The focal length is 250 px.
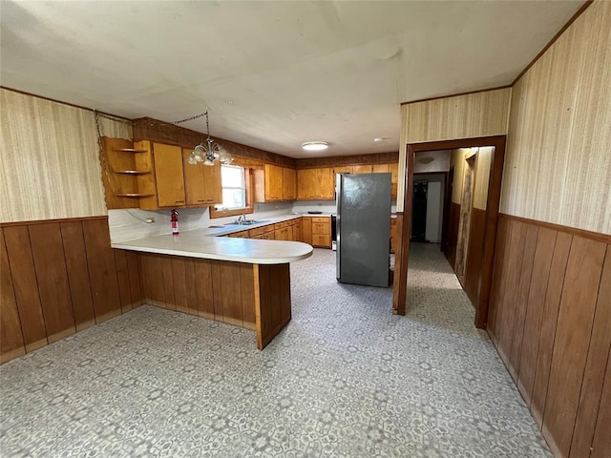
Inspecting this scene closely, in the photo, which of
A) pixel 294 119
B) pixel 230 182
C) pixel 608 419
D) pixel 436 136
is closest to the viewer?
pixel 608 419

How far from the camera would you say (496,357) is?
85.9 inches

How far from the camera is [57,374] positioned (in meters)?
2.05

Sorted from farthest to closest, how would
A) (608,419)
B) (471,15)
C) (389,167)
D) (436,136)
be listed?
(389,167)
(436,136)
(471,15)
(608,419)

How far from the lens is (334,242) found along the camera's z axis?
610 cm

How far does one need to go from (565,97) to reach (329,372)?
7.97ft

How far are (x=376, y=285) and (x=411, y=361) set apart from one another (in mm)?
1773

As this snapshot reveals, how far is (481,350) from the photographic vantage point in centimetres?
228

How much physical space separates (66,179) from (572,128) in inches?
163

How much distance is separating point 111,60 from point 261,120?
5.42ft

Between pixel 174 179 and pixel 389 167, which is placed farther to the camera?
pixel 389 167

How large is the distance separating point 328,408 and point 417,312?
5.93ft

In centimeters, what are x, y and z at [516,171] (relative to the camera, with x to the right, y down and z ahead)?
(178, -49, 209)

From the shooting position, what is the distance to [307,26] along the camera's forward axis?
142 cm

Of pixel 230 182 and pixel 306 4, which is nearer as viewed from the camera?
pixel 306 4

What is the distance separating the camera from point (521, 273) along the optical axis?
6.26ft

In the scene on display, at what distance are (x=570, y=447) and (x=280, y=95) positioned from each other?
3089 mm

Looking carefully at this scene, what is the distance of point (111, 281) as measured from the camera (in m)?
2.97

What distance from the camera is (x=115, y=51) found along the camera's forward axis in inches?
63.8

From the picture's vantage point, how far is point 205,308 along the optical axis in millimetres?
2953

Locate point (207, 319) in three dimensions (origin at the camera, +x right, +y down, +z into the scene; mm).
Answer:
(-1160, 1069, 2938)

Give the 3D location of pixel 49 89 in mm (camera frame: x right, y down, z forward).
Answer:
(-2240, -1222, 2166)

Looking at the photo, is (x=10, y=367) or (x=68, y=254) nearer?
(x=10, y=367)
